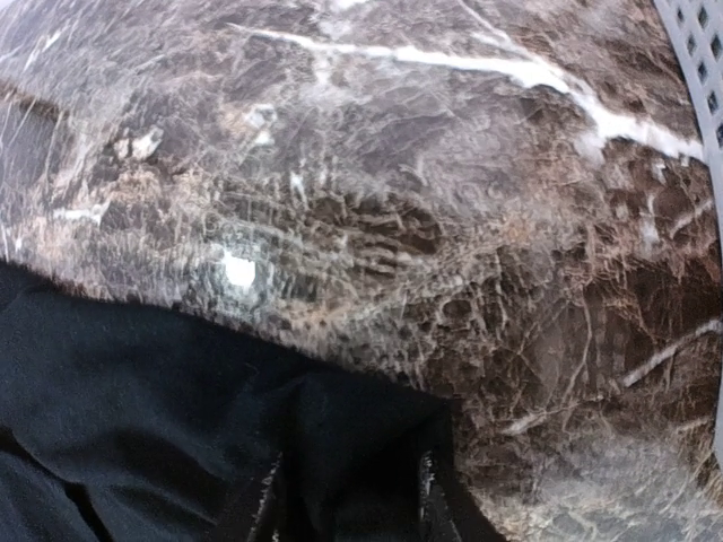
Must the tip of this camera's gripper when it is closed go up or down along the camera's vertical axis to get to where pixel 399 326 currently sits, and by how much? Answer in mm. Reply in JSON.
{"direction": "up", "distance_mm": 36}

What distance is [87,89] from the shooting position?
6.05 inches

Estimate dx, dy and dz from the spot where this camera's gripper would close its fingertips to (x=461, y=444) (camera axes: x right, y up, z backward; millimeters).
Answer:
(32, 1, -10)

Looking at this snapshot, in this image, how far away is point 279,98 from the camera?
0.408ft

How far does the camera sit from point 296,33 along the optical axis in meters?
0.12

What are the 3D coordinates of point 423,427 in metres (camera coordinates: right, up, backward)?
(0.019, -0.042, -0.098)

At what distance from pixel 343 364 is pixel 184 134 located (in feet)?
0.34

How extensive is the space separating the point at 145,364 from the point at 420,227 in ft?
0.33

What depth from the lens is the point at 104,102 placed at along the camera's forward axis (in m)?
0.15

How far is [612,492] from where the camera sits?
89 mm

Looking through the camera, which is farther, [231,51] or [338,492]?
[231,51]

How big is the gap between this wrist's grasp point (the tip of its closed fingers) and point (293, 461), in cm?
1.6

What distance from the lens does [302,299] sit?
0.12 m

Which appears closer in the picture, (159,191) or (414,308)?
(414,308)

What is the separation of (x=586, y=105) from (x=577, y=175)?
25mm

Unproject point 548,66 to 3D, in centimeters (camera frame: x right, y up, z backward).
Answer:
(6.5, 6.7, -10.3)

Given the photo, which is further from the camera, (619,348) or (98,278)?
(98,278)

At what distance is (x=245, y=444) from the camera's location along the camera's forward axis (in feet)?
0.33

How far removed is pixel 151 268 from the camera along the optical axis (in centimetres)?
13.2

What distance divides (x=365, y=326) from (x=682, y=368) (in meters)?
0.10

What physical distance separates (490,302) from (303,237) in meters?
0.06

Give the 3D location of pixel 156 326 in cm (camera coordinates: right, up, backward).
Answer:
(-6.5, -1.8, -11.8)

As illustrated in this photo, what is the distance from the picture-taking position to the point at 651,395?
89 millimetres

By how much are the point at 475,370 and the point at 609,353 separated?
0.137ft

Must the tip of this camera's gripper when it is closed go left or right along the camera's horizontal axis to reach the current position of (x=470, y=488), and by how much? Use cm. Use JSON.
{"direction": "right", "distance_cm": 3.6}
